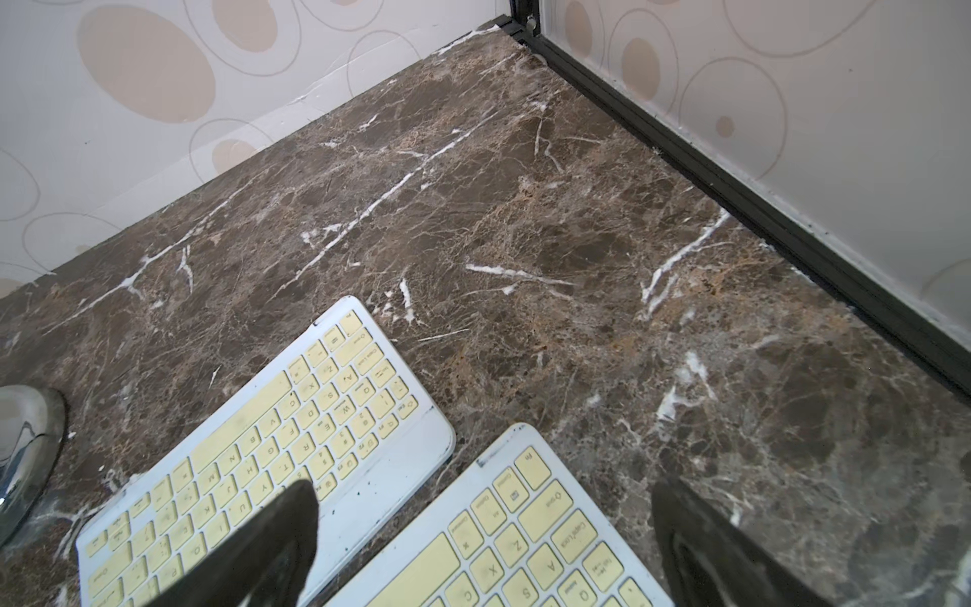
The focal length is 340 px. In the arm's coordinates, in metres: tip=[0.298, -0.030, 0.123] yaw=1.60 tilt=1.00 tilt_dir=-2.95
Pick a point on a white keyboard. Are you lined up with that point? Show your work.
White keyboard: at (335, 418)
Going straight down, the gripper lands at: (532, 503)
Gap right in the image ~ -0.133 m
Gap up in the image ~ 0.046 m
Image right, in the arm's axes = (cos(yaw), sin(yaw)) = (cos(1.60), sin(1.60)) = (-0.029, 1.000)
Image up, in the arm's axes = (-sin(yaw), cos(yaw)) = (-1.000, -0.029)
Move = gap right * image right + gap up * image up = -0.133 * (-0.029, 1.000) + 0.046 * (-1.000, -0.029) = (-0.042, -0.134) m
Target = tip + move = (0.298, -0.030) + (-0.042, -0.134) = (0.256, -0.164) m
Distance to move = sqrt((-0.042)**2 + (-0.134)**2) = 0.140 m
Lined up (within 0.02 m)? 0.140 >= 0.02, so no
